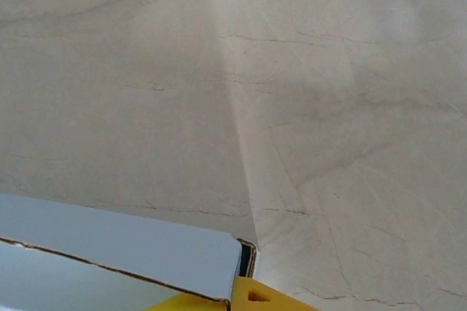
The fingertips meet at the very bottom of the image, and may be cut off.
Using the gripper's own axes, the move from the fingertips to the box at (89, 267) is 1.2 in to the left, 0.6 in up and 0.2 in back.
